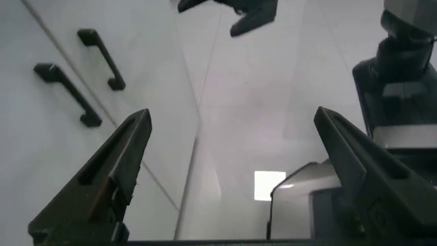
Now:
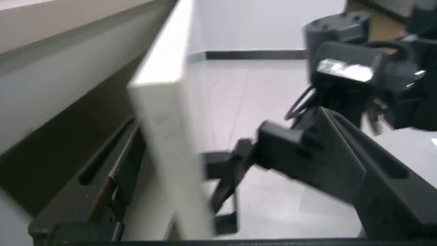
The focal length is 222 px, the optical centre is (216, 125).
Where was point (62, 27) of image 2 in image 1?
out of view
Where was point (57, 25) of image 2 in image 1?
out of view
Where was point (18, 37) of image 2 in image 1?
out of view
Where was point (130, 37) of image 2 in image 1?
out of view
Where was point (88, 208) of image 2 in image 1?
on the gripper
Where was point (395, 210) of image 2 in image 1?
on the gripper
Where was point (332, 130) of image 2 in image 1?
on the gripper
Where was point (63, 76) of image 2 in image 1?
out of view
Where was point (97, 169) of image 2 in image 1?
on the gripper
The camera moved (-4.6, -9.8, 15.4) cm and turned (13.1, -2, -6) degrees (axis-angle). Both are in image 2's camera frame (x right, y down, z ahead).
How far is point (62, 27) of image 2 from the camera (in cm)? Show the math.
Same point in image 1: out of view, so can't triangulate
Depth ~ 14.9 cm
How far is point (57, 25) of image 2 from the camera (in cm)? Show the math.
Same point in image 1: out of view, so can't triangulate
Depth ~ 14.5 cm
